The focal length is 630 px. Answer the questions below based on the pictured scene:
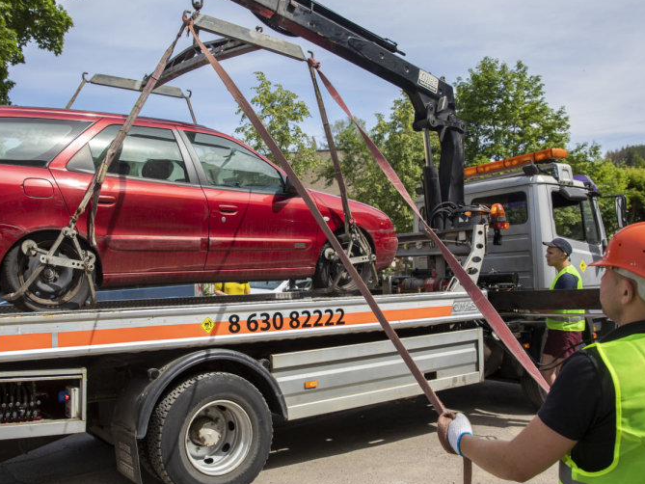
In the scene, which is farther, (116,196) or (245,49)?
(245,49)

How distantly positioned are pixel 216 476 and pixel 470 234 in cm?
364

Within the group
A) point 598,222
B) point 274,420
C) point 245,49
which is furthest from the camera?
point 598,222

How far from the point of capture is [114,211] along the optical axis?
13.7 ft

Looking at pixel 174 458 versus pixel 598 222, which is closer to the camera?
pixel 174 458

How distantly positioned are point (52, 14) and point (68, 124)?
10.0 m

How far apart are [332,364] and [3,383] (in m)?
2.30

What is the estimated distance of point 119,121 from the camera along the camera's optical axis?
4.52 m

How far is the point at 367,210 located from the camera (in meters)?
5.81

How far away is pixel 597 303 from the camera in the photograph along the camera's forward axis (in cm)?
580

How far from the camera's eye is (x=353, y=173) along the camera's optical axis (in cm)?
2243

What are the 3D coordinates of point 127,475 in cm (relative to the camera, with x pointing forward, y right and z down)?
(387, -122, 147)

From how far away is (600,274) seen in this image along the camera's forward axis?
817 cm

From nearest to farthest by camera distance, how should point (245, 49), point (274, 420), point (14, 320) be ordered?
point (14, 320) < point (245, 49) < point (274, 420)

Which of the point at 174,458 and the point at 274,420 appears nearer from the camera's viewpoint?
the point at 174,458

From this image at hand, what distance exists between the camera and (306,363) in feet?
15.1

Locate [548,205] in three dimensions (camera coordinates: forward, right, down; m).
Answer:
(7.48, 2.61, -0.42)

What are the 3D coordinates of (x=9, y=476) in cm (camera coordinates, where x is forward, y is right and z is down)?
(469, -241, 181)

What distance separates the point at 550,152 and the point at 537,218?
91cm

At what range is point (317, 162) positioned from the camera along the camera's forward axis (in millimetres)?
18275

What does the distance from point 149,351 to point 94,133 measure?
1605mm

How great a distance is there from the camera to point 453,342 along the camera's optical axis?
588 cm

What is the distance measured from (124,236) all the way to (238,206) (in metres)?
0.97
